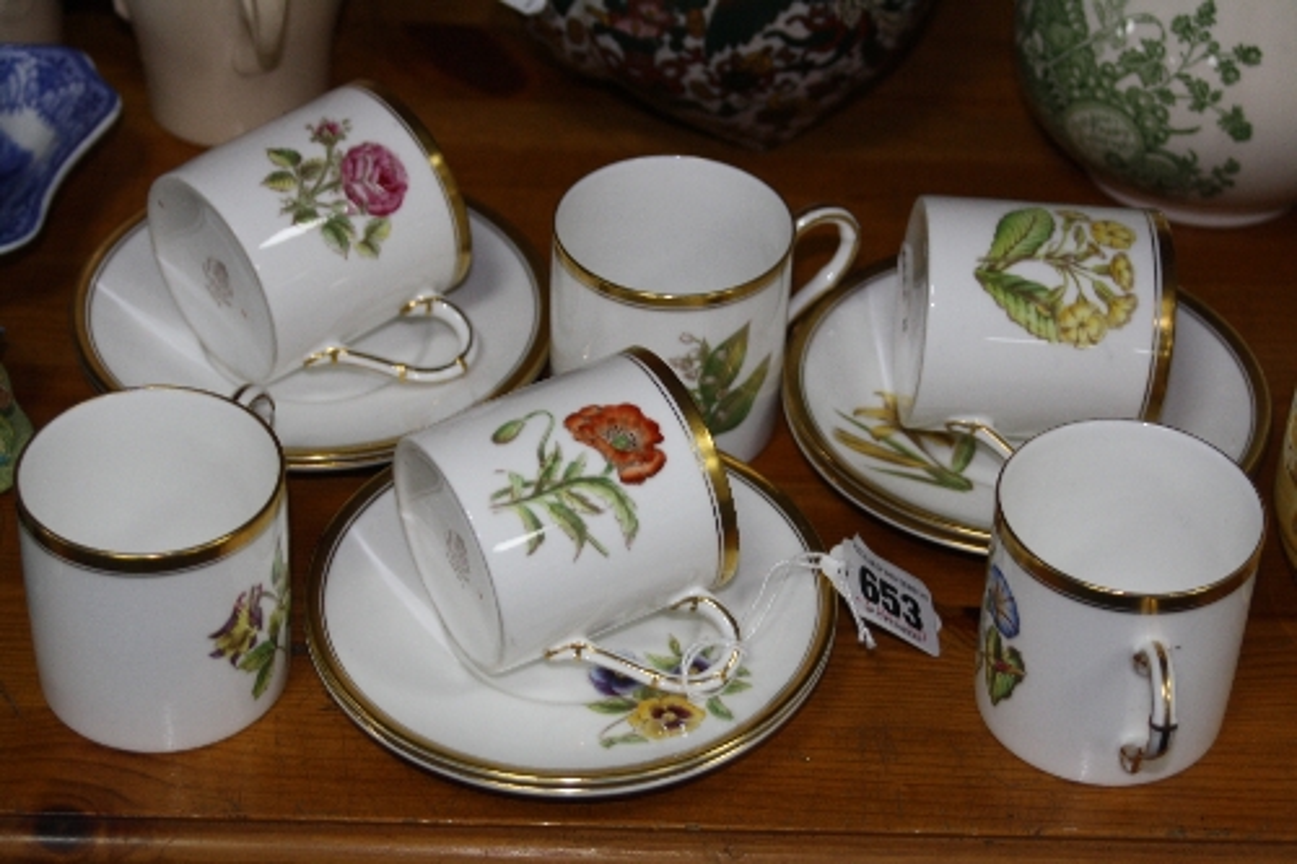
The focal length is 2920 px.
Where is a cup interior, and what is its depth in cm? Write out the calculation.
Position in the image: (149, 473)
Opposite edges: (19, 483), (281, 460)
Size in the image = √((281 - 19)² + (483 - 460)²) = 263 px
Actual size ≈ 6.0 cm
Distance = focal length · actual size / size in the image = 2920 · 6.0 / 263 = 66.6 cm
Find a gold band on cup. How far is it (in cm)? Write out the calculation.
Position in the image: (164, 556)
Opposite edges: (47, 551), (286, 496)
Size in the image = √((286 - 47)² + (551 - 496)²) = 245 px
Actual size ≈ 5.1 cm
Distance = focal length · actual size / size in the image = 2920 · 5.1 / 245 = 60.8 cm
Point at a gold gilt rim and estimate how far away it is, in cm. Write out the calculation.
Position in the image: (556, 782)
Opposite edges: (317, 668), (810, 688)
Size in the image = √((810 - 317)² + (688 - 668)²) = 493 px
Actual size ≈ 10.7 cm
Distance = focal length · actual size / size in the image = 2920 · 10.7 / 493 = 63.4 cm
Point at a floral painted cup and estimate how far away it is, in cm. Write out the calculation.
Position in the image: (156, 566)
Opposite edges: (146, 390), (167, 748)
Size in the image = √((167 - 146)² + (748 - 390)²) = 359 px
Actual size ≈ 7.8 cm
Distance = focal length · actual size / size in the image = 2920 · 7.8 / 359 = 63.4 cm
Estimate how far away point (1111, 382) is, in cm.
69.6
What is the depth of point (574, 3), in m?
0.781
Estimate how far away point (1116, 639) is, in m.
0.616
